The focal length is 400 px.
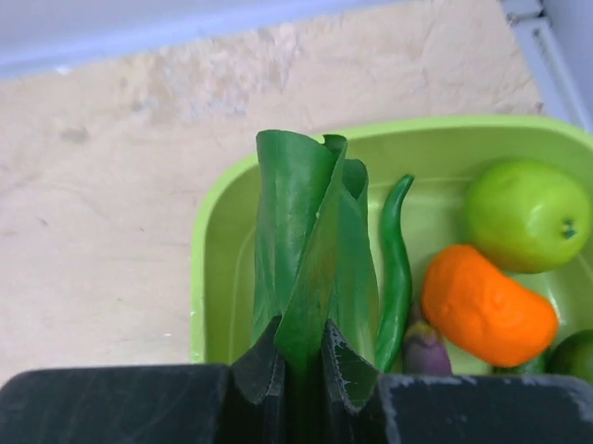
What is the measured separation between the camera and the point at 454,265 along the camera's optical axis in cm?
25.7

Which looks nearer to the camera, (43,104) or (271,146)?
(271,146)

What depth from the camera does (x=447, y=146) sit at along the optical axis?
0.888ft

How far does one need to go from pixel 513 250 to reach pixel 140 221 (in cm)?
27.3

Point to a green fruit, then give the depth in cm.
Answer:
(528,213), 23.9 cm

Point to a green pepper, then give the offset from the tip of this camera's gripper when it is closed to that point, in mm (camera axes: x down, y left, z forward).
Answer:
(394,268), offset (-4, -66, 139)

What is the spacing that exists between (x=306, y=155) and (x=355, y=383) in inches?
3.24

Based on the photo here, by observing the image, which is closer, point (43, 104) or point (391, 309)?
point (391, 309)

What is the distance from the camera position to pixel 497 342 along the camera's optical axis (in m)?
0.233

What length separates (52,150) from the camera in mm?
344

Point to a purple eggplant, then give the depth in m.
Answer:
[426, 350], 0.249 m

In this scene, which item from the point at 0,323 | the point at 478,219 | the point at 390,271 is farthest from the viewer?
the point at 0,323

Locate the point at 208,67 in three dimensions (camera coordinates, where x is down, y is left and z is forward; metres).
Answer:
(-0.137, 0.078, 0.362)

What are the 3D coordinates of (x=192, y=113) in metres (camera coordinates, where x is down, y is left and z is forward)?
(-0.094, 0.089, 0.350)

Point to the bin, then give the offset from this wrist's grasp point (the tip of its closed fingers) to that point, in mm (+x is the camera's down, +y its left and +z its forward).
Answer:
[207,231], offset (-32, 56, 94)

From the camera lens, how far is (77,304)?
0.309 meters

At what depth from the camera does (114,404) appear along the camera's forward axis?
3.2cm

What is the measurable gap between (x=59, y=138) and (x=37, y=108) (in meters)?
0.037

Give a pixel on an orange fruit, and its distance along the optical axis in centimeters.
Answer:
(486, 305), 23.5 centimeters

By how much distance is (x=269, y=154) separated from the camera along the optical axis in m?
0.143

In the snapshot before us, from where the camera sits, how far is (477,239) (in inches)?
10.22

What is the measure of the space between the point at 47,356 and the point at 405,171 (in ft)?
0.977
